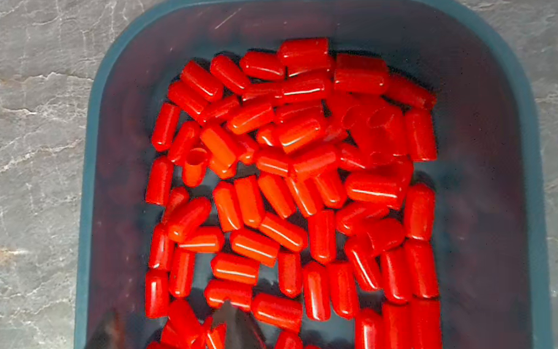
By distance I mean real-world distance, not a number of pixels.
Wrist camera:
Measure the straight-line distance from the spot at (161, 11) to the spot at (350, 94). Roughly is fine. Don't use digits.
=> Ten centimetres
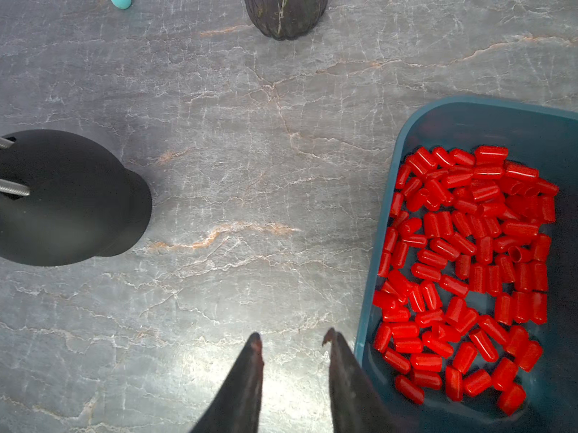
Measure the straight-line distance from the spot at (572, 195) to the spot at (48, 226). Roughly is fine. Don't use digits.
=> Forty-two centimetres
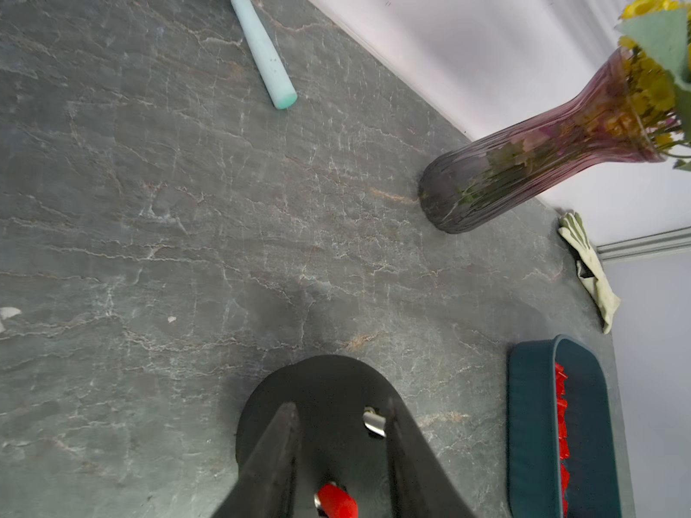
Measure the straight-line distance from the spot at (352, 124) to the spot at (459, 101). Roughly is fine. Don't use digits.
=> Twenty-four centimetres
